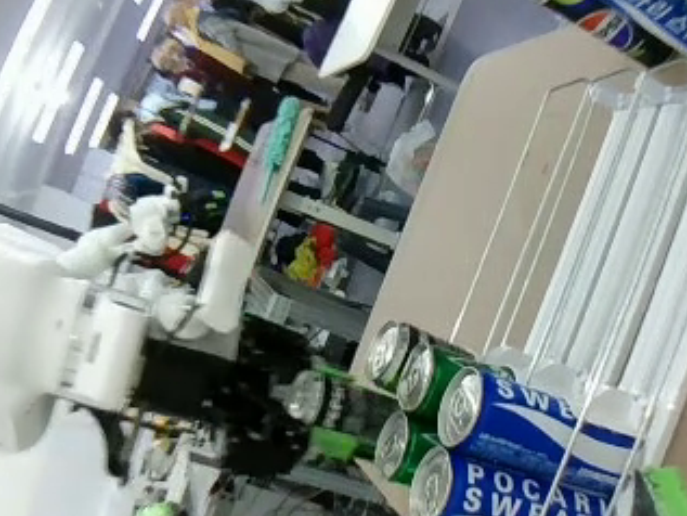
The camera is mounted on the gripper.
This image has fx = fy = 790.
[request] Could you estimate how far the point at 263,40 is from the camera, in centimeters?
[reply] 410.9 cm
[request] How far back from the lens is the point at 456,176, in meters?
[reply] 1.031 m
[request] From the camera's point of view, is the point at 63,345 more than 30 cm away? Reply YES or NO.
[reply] YES
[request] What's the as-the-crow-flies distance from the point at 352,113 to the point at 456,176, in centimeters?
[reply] 348.8 cm
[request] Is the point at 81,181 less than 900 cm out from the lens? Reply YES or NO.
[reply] YES
